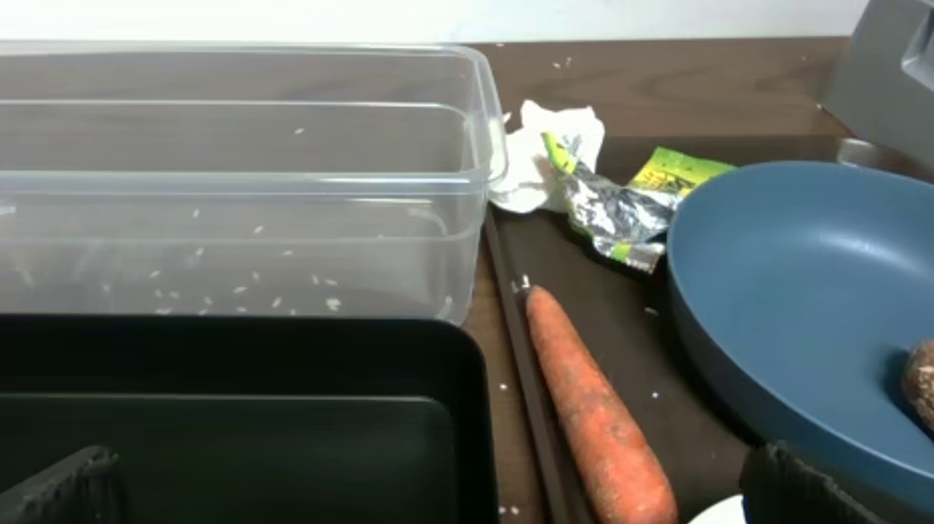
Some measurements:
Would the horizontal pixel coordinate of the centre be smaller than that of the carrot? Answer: Yes
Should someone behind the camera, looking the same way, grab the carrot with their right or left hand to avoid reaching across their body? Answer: Right
